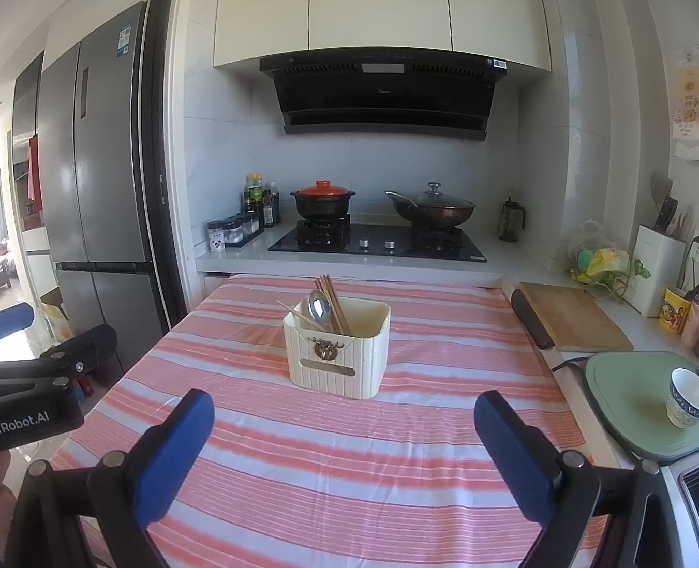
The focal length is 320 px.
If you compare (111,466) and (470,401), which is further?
(470,401)

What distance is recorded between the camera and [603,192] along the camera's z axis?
808 millimetres

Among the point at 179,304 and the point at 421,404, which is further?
the point at 179,304

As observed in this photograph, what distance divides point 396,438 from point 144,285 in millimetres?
1072

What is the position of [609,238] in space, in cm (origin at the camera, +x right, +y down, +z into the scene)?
(85.2, -15.8, 77.5)

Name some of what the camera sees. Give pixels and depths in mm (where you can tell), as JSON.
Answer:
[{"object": "wooden chopping board", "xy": [574, 322], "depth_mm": 583}, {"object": "blue-patterned white cup", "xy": [690, 397]}, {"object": "shiny metal spoon", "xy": [320, 308], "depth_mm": 559}]

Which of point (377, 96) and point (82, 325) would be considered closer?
point (377, 96)

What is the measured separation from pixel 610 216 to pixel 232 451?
123.3 centimetres

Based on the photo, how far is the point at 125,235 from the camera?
3.188ft

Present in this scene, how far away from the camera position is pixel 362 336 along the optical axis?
0.579 m

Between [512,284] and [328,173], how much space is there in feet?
3.179

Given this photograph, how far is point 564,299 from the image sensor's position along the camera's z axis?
0.688 m

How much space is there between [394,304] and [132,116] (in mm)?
1071

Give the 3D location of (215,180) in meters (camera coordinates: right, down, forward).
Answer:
(-0.519, -0.407, 1.117)

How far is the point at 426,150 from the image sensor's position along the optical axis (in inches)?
51.92

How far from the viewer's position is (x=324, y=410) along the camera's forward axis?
48.3 cm

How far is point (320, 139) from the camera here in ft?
4.472

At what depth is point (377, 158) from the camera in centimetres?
136.6
